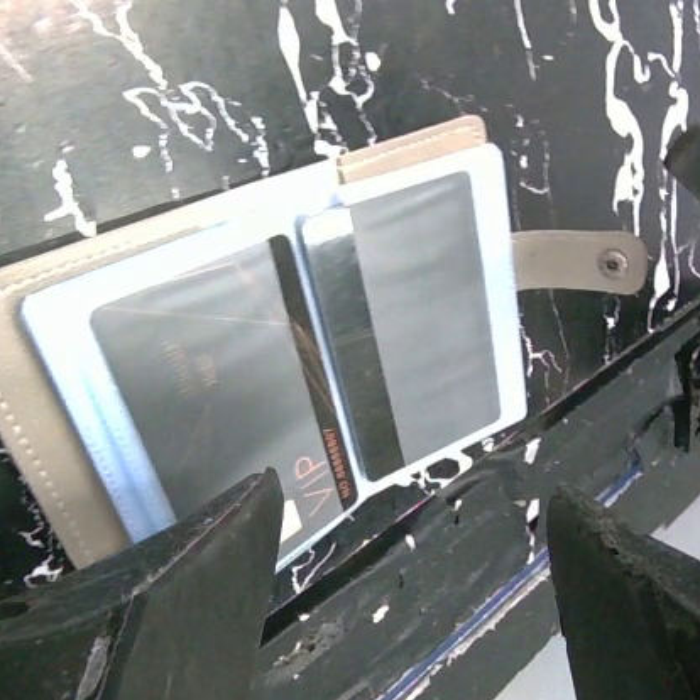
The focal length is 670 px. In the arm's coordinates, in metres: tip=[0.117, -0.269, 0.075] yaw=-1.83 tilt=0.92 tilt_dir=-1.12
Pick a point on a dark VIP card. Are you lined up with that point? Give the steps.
Dark VIP card: pixel (212, 350)
Spot straight below the gripper: (291, 439)
Offset right in the image ~ -0.021 m
Offset up in the image ~ 0.029 m
Image right, in the arm's axes = (cos(yaw), sin(yaw)) = (cos(-1.83), sin(-1.83)) = (-0.256, -0.967)
Image up, in the arm's axes = (-sin(yaw), cos(yaw)) = (0.967, -0.256)
Move = offset right * image right + offset up * image up = -0.021 * (-0.256, -0.967) + 0.029 * (0.967, -0.256) = (0.033, 0.013) m
Target = tip + move = (0.117, -0.269) + (0.033, 0.013) = (0.150, -0.256) m
Length of the move = sqrt(0.033**2 + 0.013**2) = 0.035 m
Lined up (within 0.02 m)? 0.035 >= 0.02, so no
